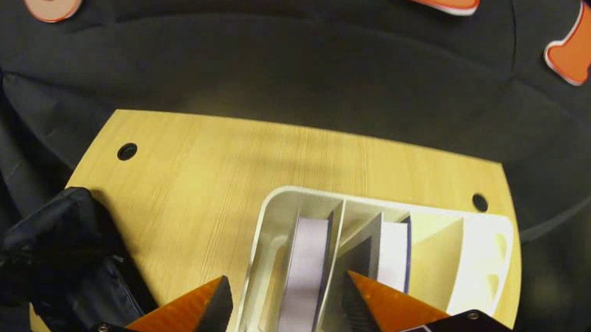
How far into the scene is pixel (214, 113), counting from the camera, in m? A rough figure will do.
roughly 0.54 m
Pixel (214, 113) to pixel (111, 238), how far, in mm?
roughly 380 mm
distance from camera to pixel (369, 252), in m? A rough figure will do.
roughly 0.21 m
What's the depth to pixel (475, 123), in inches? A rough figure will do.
roughly 15 in
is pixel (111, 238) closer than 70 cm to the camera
yes
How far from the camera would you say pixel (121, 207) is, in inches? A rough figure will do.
roughly 16 in
